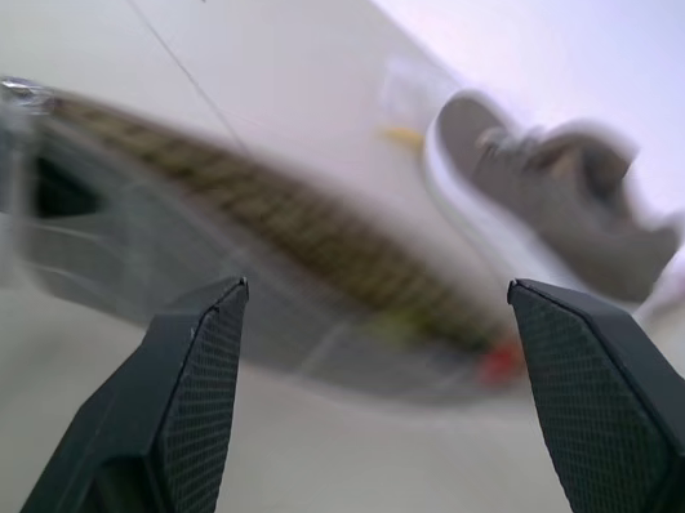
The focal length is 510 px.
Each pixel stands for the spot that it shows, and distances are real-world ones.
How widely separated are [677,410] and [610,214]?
1.114 feet

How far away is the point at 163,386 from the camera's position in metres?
0.064

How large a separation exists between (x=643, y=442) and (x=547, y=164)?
0.358 m

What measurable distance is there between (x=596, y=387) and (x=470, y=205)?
376 millimetres

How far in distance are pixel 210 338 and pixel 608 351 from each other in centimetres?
5.7

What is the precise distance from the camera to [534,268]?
399 millimetres

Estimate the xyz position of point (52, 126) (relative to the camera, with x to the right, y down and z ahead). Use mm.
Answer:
(-72, -32, 124)

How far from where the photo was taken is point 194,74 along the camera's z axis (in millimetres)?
411

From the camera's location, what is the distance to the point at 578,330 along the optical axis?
0.077 m

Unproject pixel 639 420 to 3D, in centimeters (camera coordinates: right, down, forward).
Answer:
(3.6, 2.0, 6.2)

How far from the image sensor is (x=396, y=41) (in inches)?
25.05

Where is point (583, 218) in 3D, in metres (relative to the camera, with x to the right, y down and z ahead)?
(0.175, -0.028, 0.371)

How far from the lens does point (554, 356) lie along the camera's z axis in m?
0.085

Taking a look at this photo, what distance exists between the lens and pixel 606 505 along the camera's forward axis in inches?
2.68

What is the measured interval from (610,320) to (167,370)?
0.064 m

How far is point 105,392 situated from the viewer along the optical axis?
0.064 m

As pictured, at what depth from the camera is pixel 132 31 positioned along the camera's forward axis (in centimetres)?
41.6
